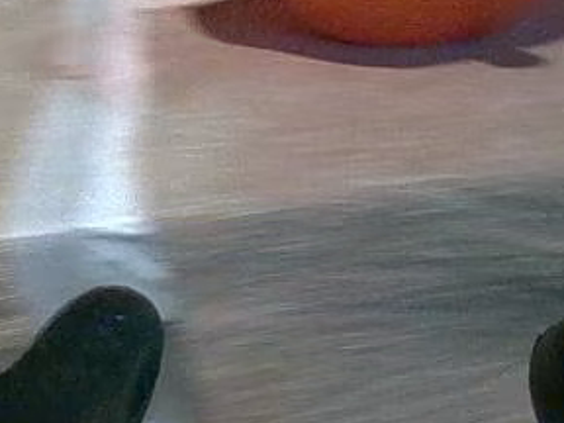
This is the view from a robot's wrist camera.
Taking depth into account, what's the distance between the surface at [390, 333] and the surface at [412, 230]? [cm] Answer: 3.5 cm
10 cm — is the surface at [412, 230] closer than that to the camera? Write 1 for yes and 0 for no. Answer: 0
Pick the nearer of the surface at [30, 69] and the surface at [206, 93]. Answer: The surface at [206, 93]
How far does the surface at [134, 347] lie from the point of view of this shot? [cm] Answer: 9.3 cm
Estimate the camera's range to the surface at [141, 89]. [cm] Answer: 31.4 cm
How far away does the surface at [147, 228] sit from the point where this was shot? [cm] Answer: 22.4 cm
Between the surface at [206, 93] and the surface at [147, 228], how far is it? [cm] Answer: 9.3 cm
